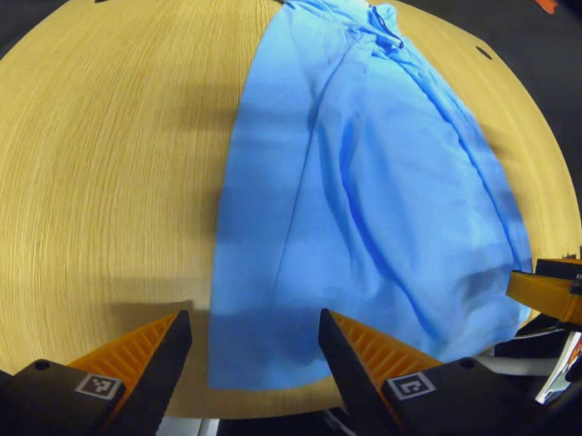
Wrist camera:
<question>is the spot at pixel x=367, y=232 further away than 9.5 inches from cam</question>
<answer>No</answer>
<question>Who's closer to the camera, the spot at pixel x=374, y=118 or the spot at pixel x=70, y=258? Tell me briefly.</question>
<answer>Should be the spot at pixel x=70, y=258.</answer>
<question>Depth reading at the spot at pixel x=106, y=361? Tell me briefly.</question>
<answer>Somewhere near 3.0 inches.</answer>
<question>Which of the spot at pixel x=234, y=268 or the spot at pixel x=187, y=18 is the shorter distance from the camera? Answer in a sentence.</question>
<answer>The spot at pixel x=234, y=268 sits closer.</answer>
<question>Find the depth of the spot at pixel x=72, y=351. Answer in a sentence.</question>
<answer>That's 4.7 inches.</answer>
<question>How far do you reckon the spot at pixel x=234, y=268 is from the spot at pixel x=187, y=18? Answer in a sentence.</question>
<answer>That's roughly 13.3 inches.</answer>
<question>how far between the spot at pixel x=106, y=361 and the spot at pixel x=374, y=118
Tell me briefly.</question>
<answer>Looks like 10.4 inches.</answer>
